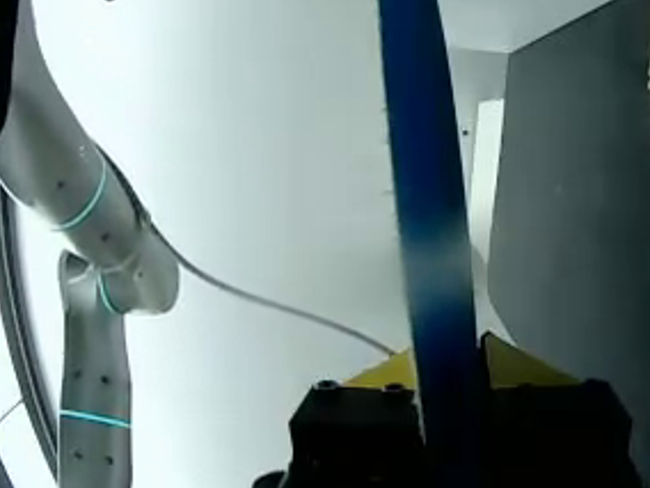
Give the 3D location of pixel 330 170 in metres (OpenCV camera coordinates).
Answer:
(0.016, -0.227, 1.502)

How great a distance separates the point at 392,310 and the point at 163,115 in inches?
39.26

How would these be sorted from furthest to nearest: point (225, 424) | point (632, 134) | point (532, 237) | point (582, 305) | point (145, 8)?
point (225, 424)
point (145, 8)
point (532, 237)
point (582, 305)
point (632, 134)

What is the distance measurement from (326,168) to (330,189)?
2.59 inches

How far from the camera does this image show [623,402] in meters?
0.29

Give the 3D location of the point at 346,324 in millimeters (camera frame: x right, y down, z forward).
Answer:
(65, 269, 1619)

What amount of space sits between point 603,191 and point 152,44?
5.048ft

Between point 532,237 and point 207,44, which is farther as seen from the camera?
point 207,44

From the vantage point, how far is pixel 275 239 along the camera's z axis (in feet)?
5.17

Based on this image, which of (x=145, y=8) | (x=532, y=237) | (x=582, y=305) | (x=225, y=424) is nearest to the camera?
(x=582, y=305)

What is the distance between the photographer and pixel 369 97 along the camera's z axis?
1.44 m

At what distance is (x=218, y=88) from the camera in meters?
1.48

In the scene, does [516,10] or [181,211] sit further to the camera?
[181,211]

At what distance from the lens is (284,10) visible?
1395mm

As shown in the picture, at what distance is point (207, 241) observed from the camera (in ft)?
5.29

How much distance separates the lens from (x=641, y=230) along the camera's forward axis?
0.888ft

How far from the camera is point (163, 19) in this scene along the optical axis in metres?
1.45

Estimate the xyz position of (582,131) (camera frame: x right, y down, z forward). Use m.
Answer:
(0.222, -0.096, 0.368)

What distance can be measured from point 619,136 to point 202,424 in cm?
179.7

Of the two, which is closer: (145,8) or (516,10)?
(516,10)

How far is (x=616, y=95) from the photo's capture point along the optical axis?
0.30 metres

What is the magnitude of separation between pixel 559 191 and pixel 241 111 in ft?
4.04

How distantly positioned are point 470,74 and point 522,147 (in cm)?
95.0
